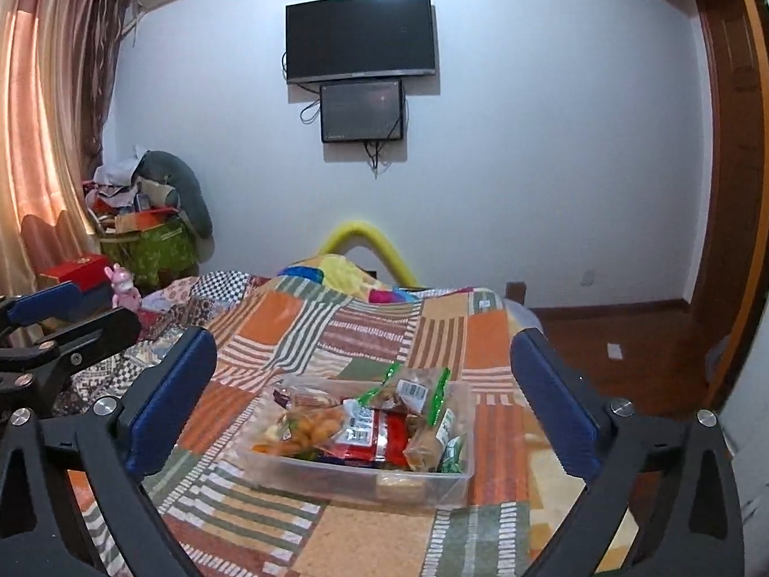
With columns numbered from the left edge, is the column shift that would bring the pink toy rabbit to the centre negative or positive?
positive
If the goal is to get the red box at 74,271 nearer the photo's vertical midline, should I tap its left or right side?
left
